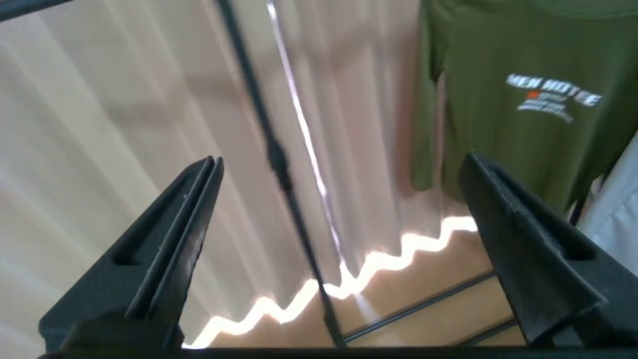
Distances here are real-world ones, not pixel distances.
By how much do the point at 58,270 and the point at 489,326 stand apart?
4.198ft

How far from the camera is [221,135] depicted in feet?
2.524

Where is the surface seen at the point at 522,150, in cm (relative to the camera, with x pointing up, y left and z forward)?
(6.5, -45.7, 70.9)

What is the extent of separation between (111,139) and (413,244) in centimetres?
105.8

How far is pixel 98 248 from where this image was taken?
2.791 feet

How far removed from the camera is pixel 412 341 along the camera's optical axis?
1072mm

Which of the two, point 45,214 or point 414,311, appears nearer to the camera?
point 45,214

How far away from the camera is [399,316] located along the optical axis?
112.5 centimetres

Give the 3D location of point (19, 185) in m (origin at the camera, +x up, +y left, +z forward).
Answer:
(-0.014, 0.635, 0.685)

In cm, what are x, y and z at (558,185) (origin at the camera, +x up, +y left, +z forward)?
(-1.5, -53.9, 71.0)

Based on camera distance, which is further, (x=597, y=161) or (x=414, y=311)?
(x=414, y=311)

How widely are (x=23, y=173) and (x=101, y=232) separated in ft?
0.716

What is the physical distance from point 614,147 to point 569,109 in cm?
13.1

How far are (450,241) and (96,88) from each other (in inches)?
49.27

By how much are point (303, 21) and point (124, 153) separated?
19.31 inches

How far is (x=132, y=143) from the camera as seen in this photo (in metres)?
0.712

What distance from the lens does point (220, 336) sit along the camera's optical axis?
121.2cm

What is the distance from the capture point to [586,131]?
613mm

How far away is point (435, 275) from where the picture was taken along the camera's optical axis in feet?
3.951

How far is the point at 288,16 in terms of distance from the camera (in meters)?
0.639
